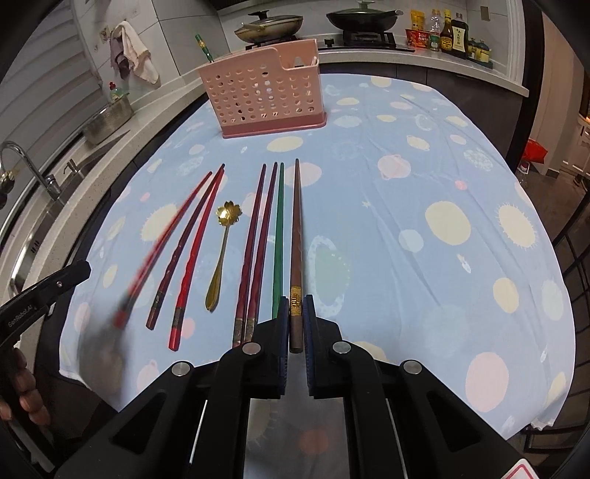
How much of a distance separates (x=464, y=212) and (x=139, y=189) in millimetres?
470

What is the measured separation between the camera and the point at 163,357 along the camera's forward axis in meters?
0.158

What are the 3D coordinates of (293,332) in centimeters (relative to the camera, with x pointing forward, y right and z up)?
(11.4, -0.1, -4.4)

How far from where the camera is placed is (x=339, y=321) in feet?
0.517

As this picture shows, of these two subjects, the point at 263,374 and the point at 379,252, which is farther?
the point at 379,252

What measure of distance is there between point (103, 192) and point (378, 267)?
1.632 ft

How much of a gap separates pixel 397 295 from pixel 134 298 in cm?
25.8

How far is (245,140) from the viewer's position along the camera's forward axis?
339mm

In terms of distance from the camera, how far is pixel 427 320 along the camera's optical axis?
14.3cm

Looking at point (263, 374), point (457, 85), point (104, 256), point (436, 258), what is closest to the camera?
point (263, 374)

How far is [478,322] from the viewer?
5.12 inches

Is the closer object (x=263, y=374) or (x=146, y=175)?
(x=263, y=374)

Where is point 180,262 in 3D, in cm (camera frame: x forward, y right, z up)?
(21.5, -12.0, -1.6)

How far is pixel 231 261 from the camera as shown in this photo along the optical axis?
0.672 feet

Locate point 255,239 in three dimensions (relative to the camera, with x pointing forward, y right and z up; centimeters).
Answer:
(21.4, -3.9, 0.8)

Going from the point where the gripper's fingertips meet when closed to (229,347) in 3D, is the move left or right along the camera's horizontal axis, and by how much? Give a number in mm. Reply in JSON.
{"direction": "left", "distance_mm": 52}

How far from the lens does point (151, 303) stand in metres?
0.193

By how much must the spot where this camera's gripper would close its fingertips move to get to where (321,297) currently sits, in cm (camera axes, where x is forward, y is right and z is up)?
(4.1, 1.8, -0.1)

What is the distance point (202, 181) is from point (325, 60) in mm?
651

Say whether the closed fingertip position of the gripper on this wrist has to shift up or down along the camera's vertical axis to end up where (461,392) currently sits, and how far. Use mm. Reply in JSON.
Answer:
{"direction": "down", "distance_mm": 66}

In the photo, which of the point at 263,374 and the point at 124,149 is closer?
the point at 263,374

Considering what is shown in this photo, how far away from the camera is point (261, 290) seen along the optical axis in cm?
18.2

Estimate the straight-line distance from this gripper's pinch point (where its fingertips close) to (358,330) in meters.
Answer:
0.053

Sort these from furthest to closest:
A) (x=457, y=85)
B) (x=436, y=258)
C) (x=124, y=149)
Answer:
(x=457, y=85) → (x=124, y=149) → (x=436, y=258)

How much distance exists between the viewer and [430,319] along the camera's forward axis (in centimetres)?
14.3

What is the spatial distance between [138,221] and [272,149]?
0.222 metres

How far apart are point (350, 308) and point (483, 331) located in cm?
11.4
